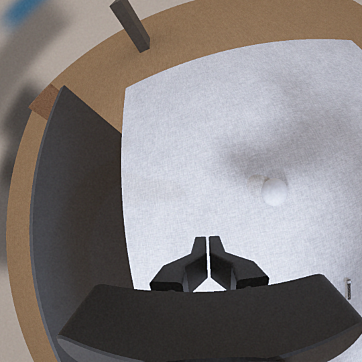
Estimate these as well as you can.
Okay, the spot at pixel (222, 36) versus the spot at pixel (182, 220): which one's closer to the camera?

the spot at pixel (182, 220)

distance from camera to the ball at (274, 191)?

8.3 inches

Checking: how far is the bolt at (349, 288) from my camera right now?

5.8 inches

The spot at pixel (49, 263) is less than 20 inches from camera, true? (Y/N)

Y

